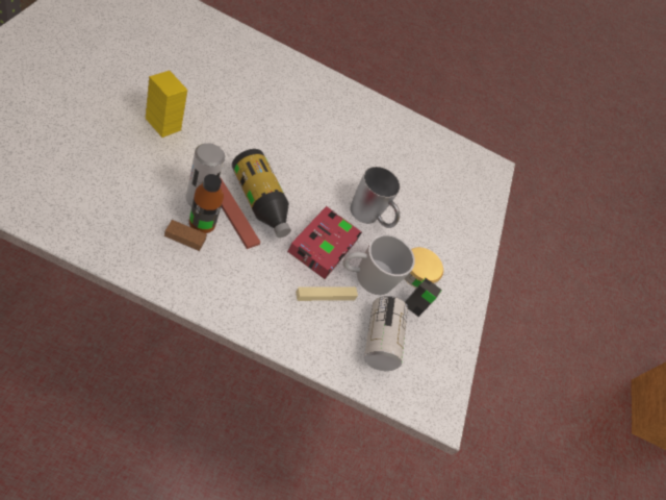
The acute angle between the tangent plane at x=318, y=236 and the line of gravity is 90°.
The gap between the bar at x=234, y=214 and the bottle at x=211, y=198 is 24 millimetres.
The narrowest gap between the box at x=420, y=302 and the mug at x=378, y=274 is 28 millimetres.
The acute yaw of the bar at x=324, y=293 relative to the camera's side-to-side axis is 11°.
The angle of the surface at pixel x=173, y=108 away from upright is 0°.
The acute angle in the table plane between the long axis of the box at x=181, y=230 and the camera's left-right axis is 16°.
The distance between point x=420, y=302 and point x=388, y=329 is 118 millimetres.
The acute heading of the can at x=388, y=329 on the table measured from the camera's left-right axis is 80°.
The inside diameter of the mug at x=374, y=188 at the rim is 76 millimetres.
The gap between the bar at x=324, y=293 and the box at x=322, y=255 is 25 millimetres.
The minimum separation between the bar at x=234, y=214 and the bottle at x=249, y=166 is 16 millimetres.
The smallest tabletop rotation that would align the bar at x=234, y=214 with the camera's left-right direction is 56°.
